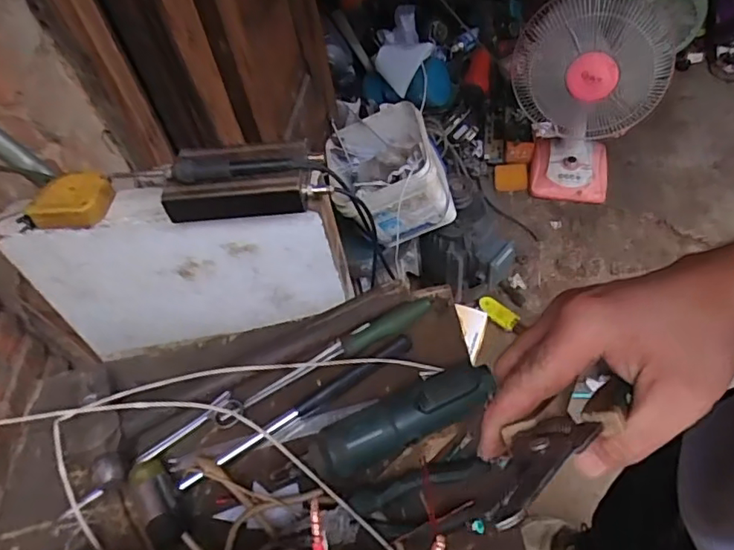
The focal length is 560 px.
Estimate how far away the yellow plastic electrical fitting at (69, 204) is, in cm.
61.5
